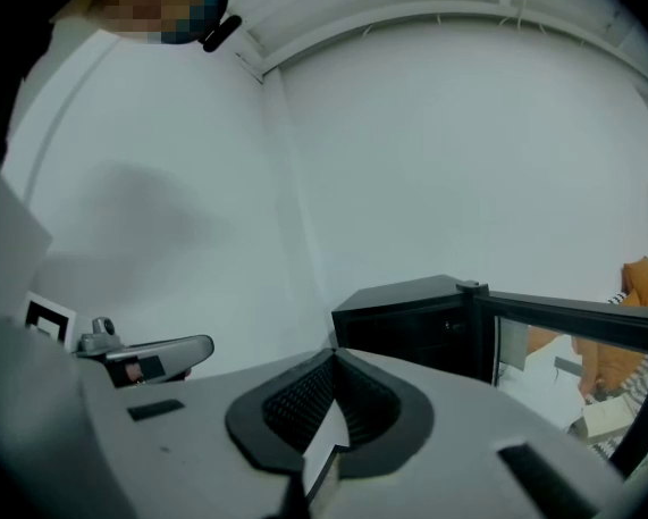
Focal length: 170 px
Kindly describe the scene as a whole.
A grey and black gripper occupies the lower part of a wide-angle view of a room with pale walls. A black box-shaped object stands near the centre beside a black frame, with orange and striped fabric visible at the right. Part of a person with a blurred face appears at the upper left, and a soft shadow falls on the wall below.
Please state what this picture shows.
The picture shows a wide-angle view from a wrist-mounted or hand-held gripper camera, with the gripper in the foreground and pale walls and a black box-shaped object beyond it.
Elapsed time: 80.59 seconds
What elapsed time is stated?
The stated elapsed time is 80.59 seconds.
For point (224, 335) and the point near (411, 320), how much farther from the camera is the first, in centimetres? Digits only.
10.1
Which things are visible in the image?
Visible are a gripper with dark textured pads, a black box-shaped object, a black frame, a grey device, orange and striped fabric, pale walls, and part of a person.
